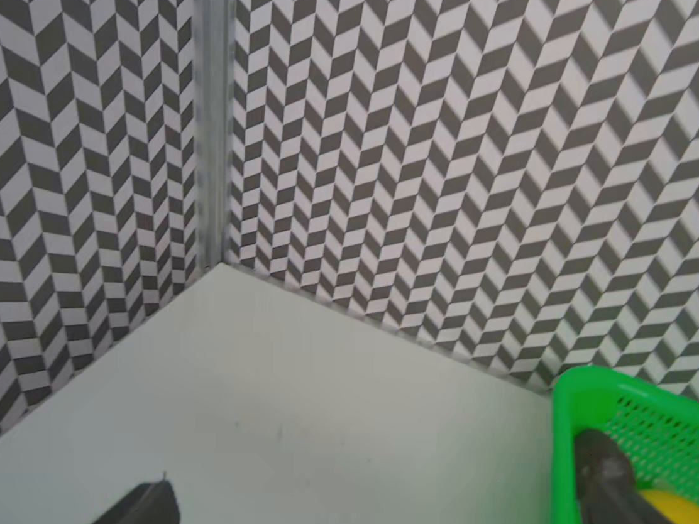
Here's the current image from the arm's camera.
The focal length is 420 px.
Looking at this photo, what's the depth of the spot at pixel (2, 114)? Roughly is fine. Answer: Approximately 29 centimeters
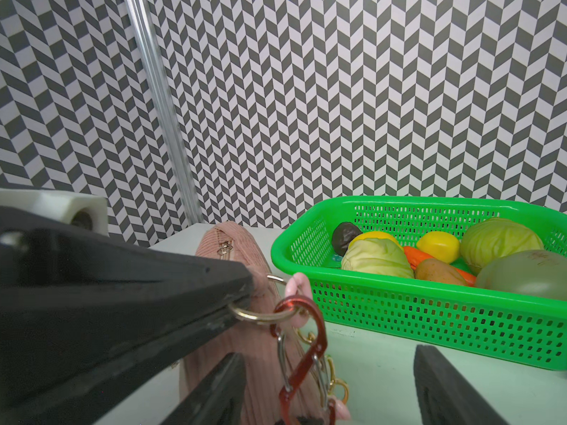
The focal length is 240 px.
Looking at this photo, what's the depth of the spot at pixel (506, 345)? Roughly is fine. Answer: Approximately 21 centimeters
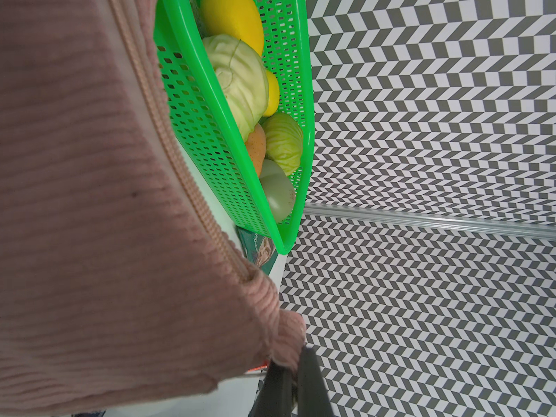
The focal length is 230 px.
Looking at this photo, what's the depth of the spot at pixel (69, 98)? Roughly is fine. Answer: Approximately 6 centimeters
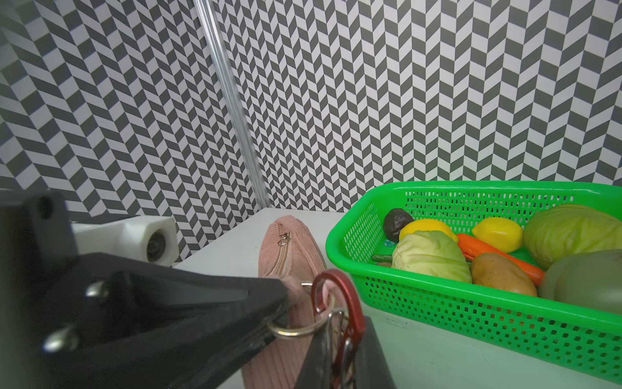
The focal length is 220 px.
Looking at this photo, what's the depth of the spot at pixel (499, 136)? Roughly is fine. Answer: Approximately 41 centimeters
